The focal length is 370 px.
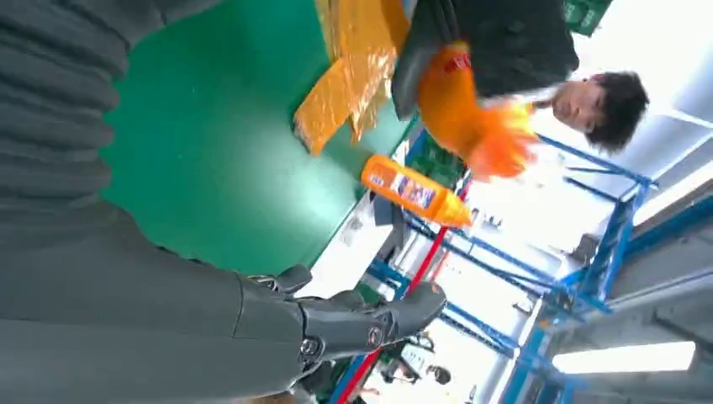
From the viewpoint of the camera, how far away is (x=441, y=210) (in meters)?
0.75

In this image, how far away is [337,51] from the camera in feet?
1.74

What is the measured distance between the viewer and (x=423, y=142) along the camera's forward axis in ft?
9.96

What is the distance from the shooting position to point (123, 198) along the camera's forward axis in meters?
0.35

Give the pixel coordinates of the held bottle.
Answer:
(458, 105)
